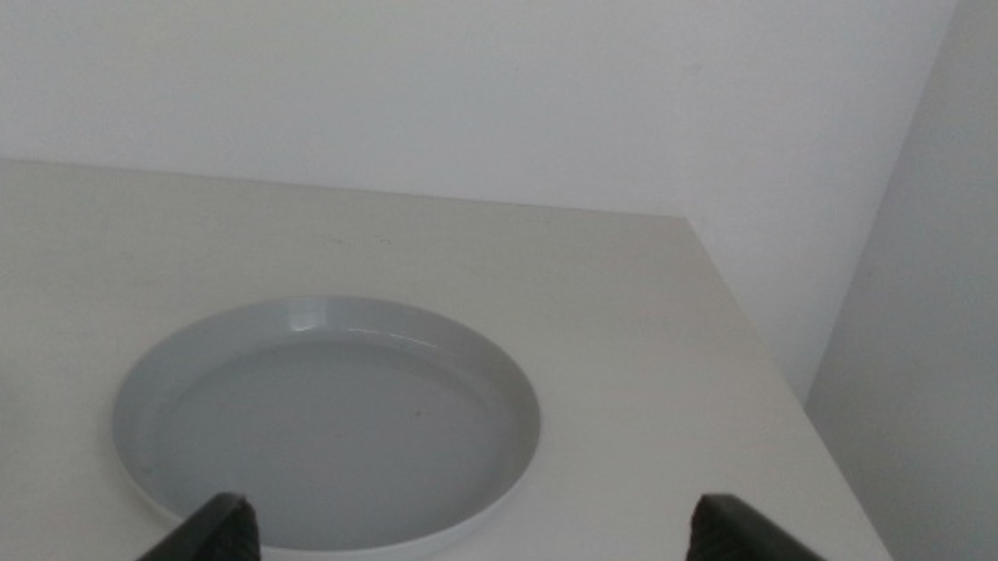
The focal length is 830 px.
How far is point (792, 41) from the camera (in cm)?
58.5
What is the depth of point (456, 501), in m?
0.355
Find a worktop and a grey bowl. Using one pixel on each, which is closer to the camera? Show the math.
Worktop: pixel (218, 220), depth ≈ 57.8 cm
Grey bowl: pixel (329, 424), depth ≈ 39.4 cm
Comparison: 39.4 < 57.8
Answer: grey bowl
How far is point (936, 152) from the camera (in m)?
0.585
